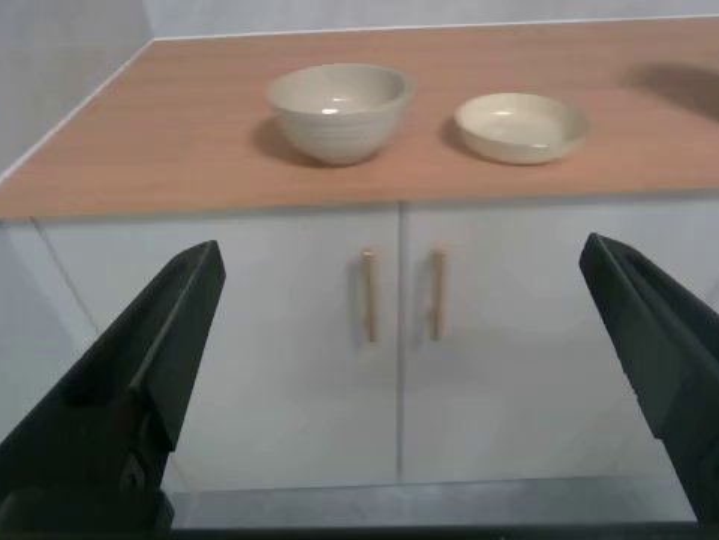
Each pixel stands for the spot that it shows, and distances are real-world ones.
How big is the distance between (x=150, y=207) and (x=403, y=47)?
1.807 ft

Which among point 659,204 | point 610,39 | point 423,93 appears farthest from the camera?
point 610,39

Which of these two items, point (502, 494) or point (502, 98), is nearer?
point (502, 98)

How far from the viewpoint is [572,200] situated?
1.640 ft

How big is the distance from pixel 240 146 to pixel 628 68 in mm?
595

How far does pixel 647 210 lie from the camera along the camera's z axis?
0.512 m

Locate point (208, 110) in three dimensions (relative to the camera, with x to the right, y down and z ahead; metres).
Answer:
(-0.202, -0.214, 0.656)

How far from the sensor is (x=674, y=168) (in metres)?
0.501

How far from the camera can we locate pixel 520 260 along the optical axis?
55.7cm

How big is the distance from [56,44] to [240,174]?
31.3cm

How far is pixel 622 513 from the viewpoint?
95.7cm

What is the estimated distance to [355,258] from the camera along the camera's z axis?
0.553 metres

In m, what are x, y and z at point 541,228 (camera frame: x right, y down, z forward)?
(0.198, -0.045, 0.525)

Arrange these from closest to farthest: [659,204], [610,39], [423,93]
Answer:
[659,204] < [423,93] < [610,39]

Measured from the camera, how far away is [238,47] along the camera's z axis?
2.816 feet

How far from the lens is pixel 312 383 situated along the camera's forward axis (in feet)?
2.342

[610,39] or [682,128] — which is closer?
[682,128]

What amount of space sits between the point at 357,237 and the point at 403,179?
3.31 inches

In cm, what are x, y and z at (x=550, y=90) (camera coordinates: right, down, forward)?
(27.1, -25.5, 68.4)

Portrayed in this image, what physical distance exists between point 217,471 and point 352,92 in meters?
0.715

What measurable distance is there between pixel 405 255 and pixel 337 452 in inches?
18.25

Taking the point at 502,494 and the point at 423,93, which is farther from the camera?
the point at 502,494

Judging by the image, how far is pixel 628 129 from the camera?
584mm
